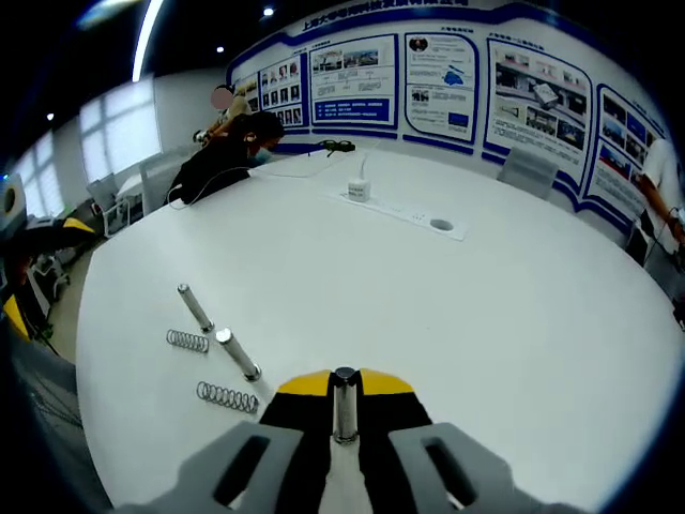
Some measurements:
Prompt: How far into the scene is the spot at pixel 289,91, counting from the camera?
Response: 234.4 centimeters

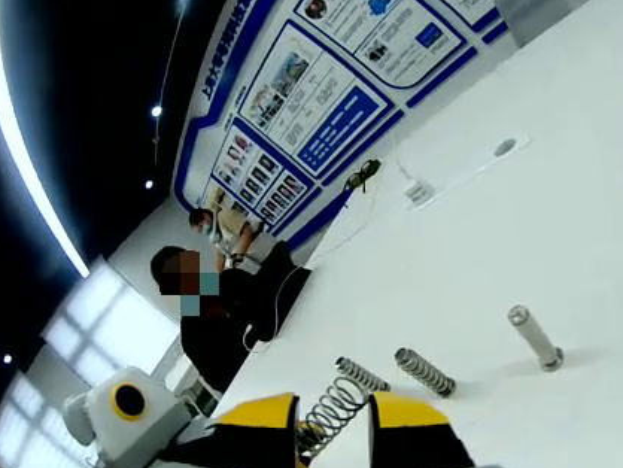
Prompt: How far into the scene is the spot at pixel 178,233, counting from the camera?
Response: 477.3 centimeters

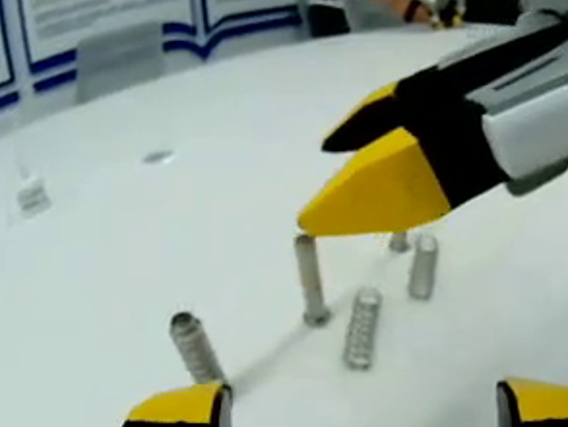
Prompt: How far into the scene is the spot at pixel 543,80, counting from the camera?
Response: 9.4 centimeters

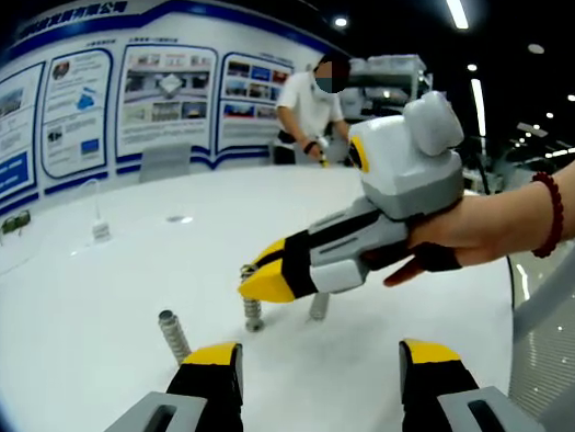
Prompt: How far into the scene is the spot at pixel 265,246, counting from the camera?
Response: 36.9 centimeters

